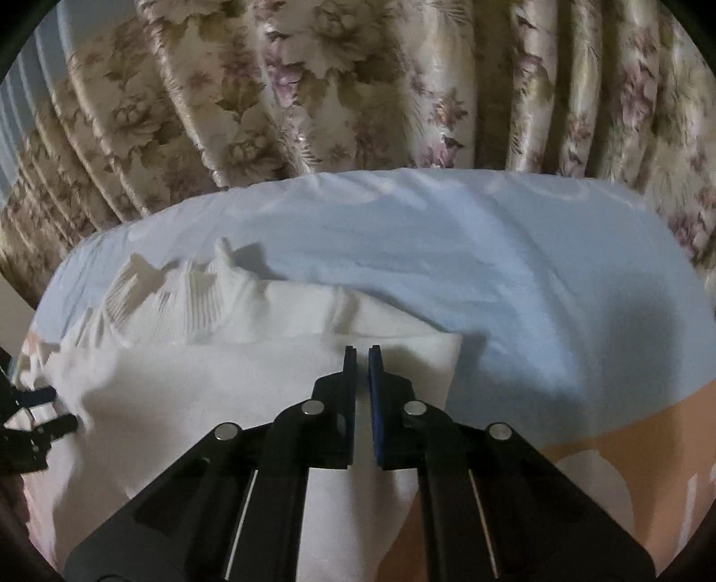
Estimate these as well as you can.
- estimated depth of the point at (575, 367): 11 centimeters.
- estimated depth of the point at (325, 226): 21 centimeters.
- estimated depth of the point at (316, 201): 23 centimeters.
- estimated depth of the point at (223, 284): 18 centimeters.
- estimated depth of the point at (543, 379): 11 centimeters.
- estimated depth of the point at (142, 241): 27 centimeters.
